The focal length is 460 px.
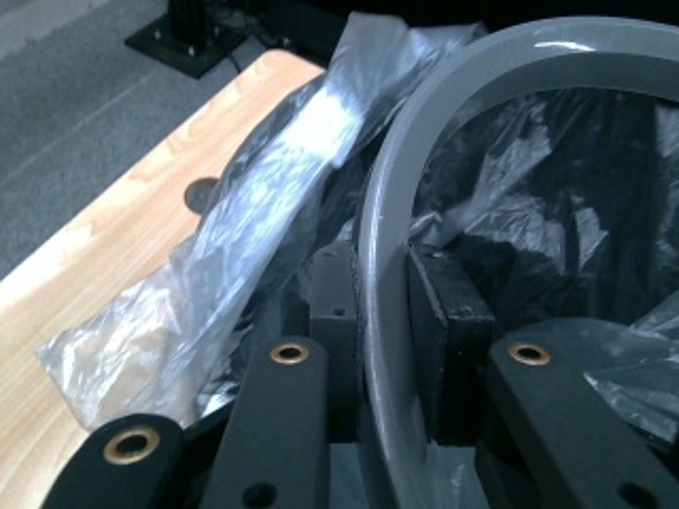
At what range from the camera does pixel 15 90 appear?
136.6cm

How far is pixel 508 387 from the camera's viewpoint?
64 mm

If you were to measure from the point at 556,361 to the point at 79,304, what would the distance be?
1.322 ft

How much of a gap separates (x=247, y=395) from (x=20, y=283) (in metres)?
0.413

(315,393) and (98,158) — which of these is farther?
(98,158)

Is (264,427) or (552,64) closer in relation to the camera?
(264,427)

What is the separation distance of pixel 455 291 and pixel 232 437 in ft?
0.148

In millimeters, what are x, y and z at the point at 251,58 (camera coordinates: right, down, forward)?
(-304, -679, 1588)

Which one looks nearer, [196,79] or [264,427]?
[264,427]

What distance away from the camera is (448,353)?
0.075 meters

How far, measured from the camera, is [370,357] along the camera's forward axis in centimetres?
8.8

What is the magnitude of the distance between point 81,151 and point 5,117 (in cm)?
25.8

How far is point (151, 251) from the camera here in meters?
0.420

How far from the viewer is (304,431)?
56mm

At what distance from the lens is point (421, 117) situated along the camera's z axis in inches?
4.94

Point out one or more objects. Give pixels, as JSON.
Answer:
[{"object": "grey ring", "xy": [569, 54]}]

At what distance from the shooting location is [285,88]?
1.855ft

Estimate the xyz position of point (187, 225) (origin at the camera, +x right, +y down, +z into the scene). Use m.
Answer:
(-0.145, -0.027, 0.440)
